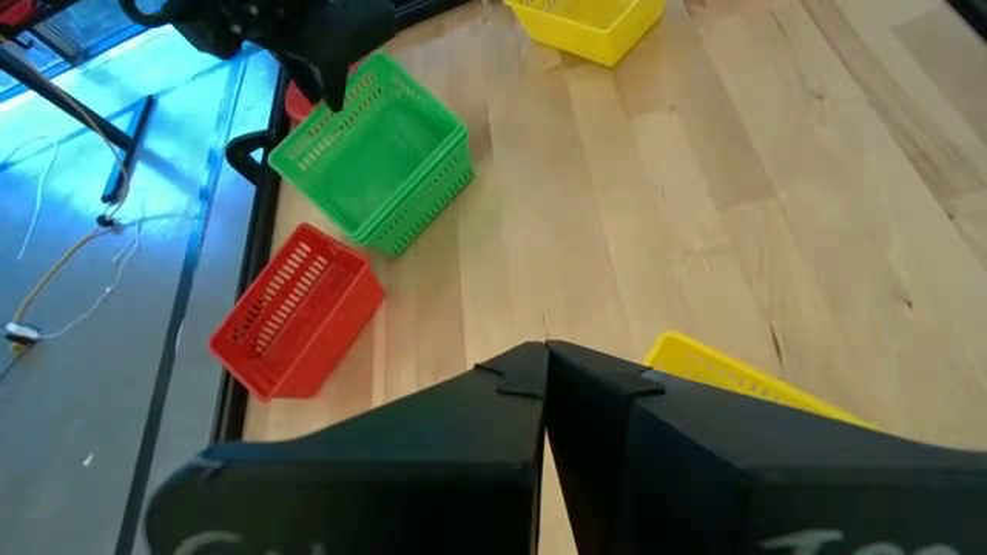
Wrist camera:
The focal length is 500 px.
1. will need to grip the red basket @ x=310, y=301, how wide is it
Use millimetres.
158
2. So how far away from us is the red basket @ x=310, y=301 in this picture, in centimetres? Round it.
53
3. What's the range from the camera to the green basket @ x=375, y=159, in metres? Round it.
0.56
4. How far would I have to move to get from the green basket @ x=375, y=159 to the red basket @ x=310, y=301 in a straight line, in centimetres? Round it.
17
